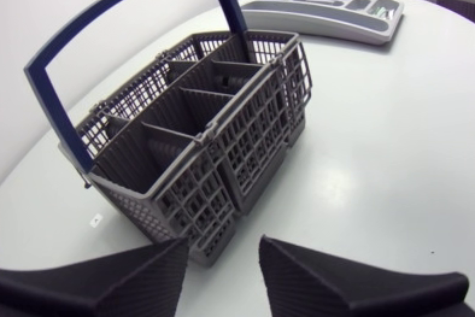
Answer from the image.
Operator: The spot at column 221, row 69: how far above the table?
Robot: Approx. 10.3 cm.
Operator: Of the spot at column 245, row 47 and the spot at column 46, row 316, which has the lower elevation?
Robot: The spot at column 245, row 47.
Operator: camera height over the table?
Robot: Approx. 22.3 cm.
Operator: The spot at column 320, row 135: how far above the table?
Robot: Approx. 0.0 cm.
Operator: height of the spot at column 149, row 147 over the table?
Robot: Approx. 9.1 cm.
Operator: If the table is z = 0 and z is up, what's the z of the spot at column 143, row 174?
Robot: Approx. 7.6 cm.
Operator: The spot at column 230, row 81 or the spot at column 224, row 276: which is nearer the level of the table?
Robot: The spot at column 224, row 276.
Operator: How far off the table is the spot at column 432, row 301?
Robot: Approx. 17.3 cm.
